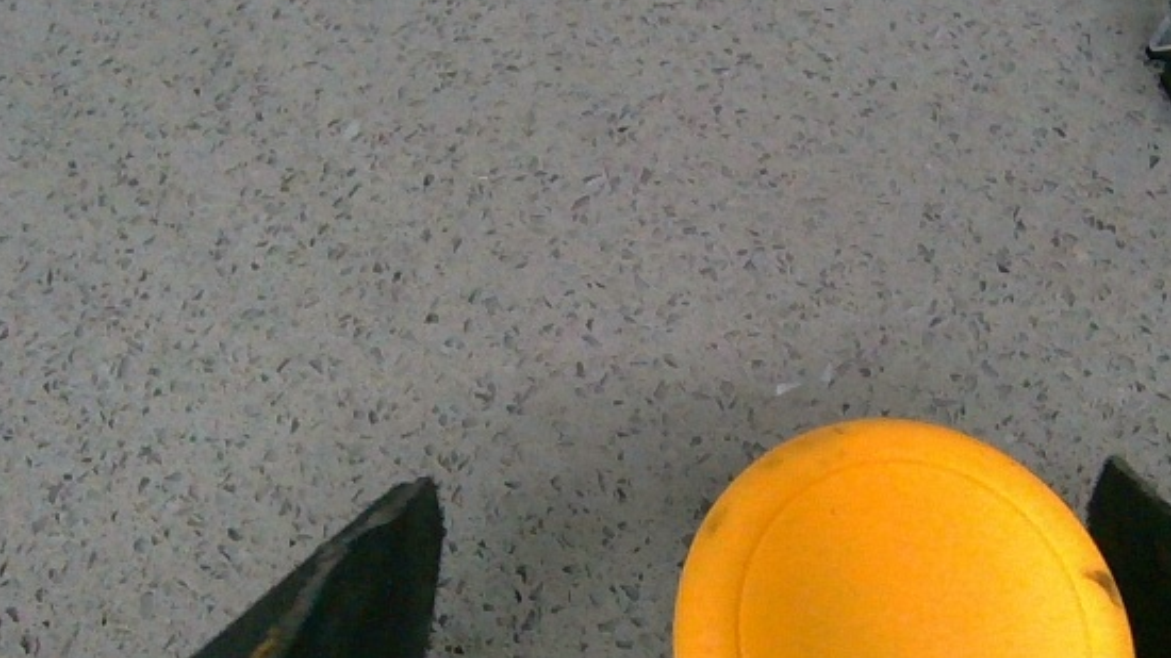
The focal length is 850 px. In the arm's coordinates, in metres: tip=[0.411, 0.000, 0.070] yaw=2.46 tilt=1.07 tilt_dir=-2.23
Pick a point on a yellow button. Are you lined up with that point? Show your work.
Yellow button: at (910, 616)
Spot straight below the gripper: (746, 498)
Error right in the picture ~ 0.012 m
Error up in the picture ~ -0.020 m
Picture right, in the arm's axes = (cos(yaw), sin(yaw)) = (cos(2.46), sin(2.46)) = (-0.777, 0.630)
Picture up, in the arm's axes = (-sin(yaw), cos(yaw)) = (-0.630, -0.777)
Move = error right * picture right + error up * picture up = 0.012 * (-0.777, 0.630) + (-0.020) * (-0.630, -0.777) = (0.003, 0.023) m
Goal = tip + move = (0.411, 0.000) + (0.003, 0.023) = (0.414, 0.023) m
Distance to move = sqrt(0.003**2 + 0.023**2) = 0.023 m
Lined up (within 0.02 m)? 0.023 >= 0.02, so no
